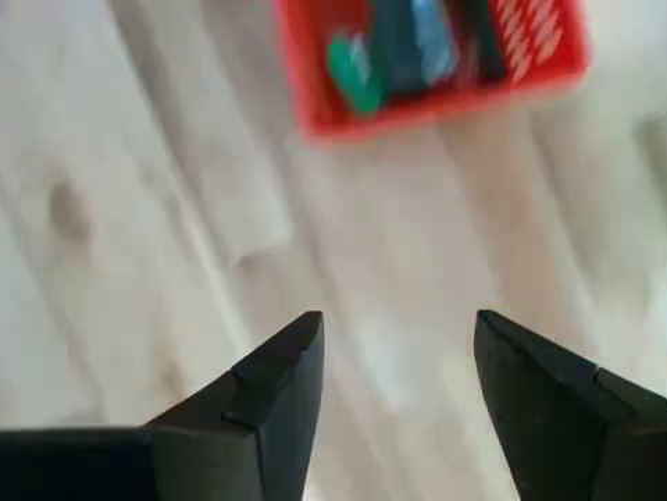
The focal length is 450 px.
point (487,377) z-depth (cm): 9.4
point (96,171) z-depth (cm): 23.7
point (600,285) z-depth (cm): 21.5
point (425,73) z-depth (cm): 19.8
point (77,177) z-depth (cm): 23.8
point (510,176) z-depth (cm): 22.1
